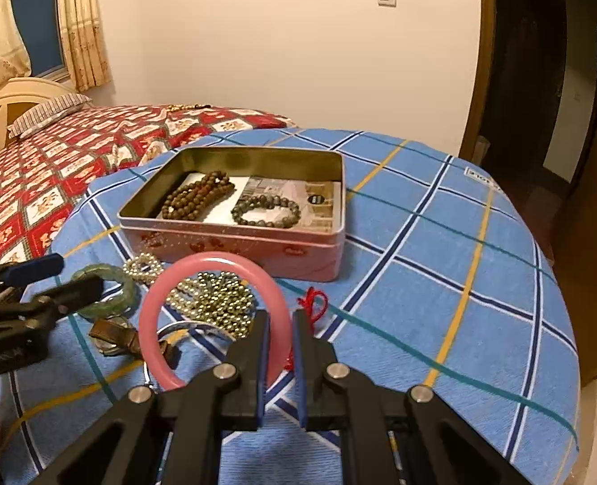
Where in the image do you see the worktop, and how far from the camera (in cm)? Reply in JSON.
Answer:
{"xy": [442, 257], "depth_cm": 22.9}

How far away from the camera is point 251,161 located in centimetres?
31.6

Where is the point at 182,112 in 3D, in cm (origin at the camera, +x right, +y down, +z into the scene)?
(-30.1, -35.0, 62.7)

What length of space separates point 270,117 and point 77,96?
1.570 metres

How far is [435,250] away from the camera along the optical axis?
23.6 cm

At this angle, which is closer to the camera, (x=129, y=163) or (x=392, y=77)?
(x=129, y=163)

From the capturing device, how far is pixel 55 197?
0.316m

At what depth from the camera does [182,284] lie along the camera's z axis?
0.197 m

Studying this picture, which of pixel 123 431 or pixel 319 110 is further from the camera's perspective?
pixel 319 110

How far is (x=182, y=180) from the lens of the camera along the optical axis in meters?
0.312

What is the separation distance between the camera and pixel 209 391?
6.3 cm

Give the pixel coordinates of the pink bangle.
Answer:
(214,319)

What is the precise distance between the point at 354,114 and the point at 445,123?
0.464 meters

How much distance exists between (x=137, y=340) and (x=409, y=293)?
0.201m

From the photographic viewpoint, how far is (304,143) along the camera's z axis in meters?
0.396

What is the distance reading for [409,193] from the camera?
309mm

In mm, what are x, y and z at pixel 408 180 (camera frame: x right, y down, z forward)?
(144, -81, 331)

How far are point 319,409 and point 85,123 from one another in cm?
125.2

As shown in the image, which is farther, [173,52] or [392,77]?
[173,52]
